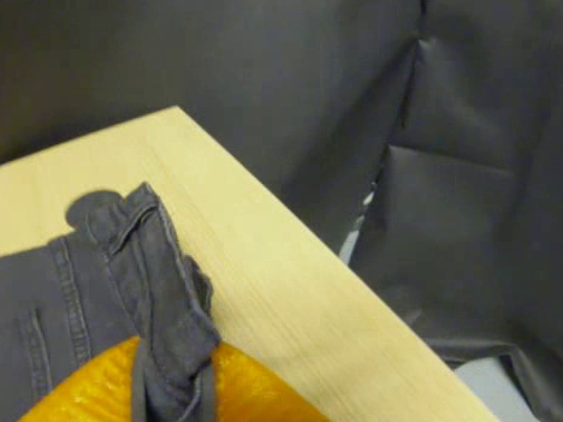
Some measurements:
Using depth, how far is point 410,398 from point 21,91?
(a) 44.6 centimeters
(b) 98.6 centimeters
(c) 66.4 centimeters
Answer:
(a)
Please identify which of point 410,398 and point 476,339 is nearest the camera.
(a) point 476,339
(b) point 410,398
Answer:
(b)
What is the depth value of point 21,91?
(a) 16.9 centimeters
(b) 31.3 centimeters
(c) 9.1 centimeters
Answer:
(b)
